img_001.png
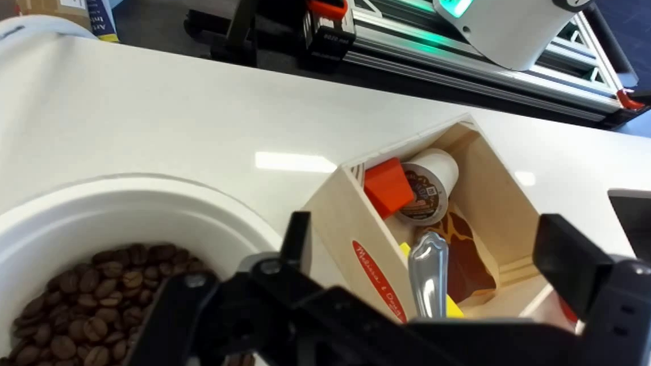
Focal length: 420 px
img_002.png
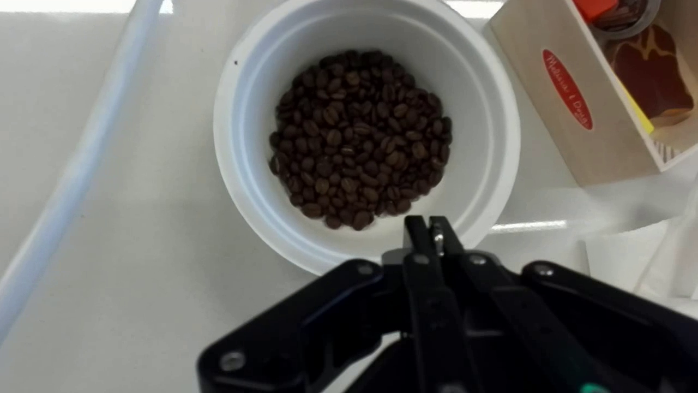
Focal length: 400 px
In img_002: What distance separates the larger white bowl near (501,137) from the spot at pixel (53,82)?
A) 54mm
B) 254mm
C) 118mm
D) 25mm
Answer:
B) 254mm
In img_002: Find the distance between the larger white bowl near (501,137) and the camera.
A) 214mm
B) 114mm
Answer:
A) 214mm
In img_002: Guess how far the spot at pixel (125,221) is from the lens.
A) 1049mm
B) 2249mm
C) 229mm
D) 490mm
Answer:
C) 229mm
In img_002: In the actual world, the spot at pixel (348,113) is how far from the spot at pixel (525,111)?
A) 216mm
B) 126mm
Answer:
B) 126mm
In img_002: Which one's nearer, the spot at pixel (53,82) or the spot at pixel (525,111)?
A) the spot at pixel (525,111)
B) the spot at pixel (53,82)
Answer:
B) the spot at pixel (53,82)
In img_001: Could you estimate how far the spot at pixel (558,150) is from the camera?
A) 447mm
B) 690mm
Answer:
A) 447mm
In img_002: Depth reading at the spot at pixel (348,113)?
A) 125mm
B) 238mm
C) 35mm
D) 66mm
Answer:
B) 238mm
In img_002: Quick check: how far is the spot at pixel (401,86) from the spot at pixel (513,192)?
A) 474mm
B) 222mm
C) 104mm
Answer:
C) 104mm
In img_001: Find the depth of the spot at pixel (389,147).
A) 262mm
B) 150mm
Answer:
A) 262mm
